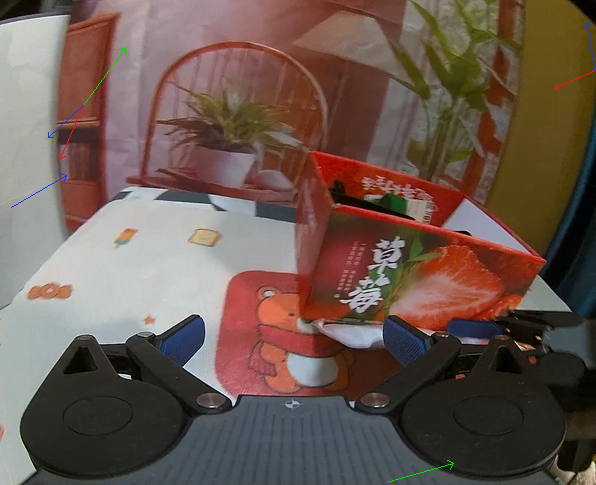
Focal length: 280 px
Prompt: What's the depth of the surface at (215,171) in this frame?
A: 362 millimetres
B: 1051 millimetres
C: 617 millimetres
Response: C

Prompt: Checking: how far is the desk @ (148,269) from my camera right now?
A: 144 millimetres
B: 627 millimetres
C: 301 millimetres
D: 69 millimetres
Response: C

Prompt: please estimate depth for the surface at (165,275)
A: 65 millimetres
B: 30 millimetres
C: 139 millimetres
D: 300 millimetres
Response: D

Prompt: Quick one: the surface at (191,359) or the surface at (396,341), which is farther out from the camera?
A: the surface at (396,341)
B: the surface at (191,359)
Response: B

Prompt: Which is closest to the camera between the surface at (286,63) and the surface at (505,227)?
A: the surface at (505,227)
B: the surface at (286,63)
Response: A

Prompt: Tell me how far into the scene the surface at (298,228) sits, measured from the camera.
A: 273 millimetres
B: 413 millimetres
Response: B

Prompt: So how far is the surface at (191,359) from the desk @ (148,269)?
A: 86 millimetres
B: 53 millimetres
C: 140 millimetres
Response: C

